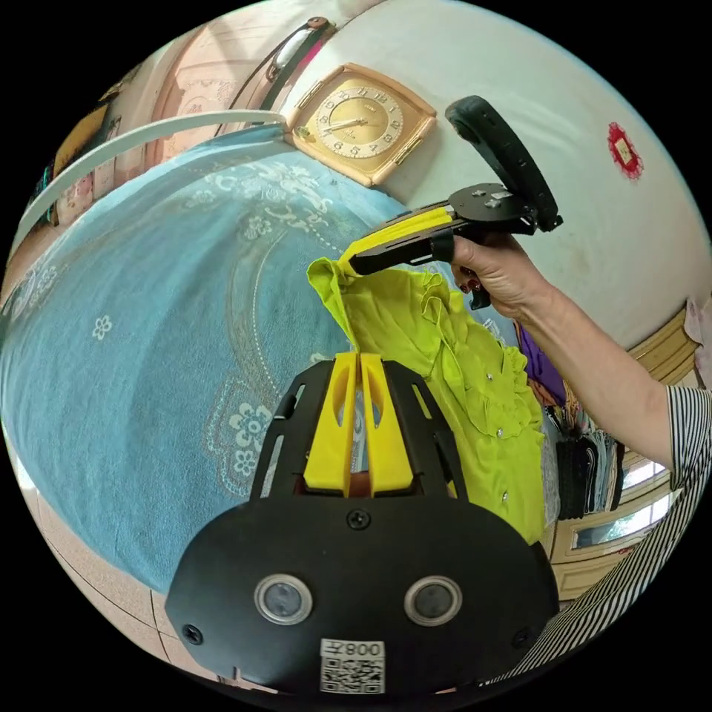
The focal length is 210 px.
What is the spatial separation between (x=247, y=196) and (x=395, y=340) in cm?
39.9

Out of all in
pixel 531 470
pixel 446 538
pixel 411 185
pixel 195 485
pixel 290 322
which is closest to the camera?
pixel 446 538

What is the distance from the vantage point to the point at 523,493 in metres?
0.405

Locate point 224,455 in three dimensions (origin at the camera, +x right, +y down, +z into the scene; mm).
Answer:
(-125, 85, 158)

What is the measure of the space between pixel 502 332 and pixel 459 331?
1.556 ft

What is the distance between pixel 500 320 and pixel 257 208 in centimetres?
98.1

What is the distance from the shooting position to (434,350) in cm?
37.7

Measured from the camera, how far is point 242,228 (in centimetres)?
26.4

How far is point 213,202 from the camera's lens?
0.800 ft

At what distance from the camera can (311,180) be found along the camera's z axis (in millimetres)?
432

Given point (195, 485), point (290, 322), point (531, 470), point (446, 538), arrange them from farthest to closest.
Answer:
1. point (531, 470)
2. point (290, 322)
3. point (195, 485)
4. point (446, 538)

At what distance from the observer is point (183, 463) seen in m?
0.133

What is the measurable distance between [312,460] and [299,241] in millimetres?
365

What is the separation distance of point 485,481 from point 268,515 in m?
0.438

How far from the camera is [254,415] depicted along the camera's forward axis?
7.45 inches

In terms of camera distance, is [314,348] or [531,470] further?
[531,470]

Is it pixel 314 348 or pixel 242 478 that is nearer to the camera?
pixel 242 478

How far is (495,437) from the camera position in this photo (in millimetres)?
414

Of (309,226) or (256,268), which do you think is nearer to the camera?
(256,268)

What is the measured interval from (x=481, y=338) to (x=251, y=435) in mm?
637

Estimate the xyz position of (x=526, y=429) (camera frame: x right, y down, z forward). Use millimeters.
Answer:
(554, 217, 540)

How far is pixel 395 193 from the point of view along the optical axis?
709 millimetres

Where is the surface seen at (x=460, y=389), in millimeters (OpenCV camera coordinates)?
(189, 47, 359)
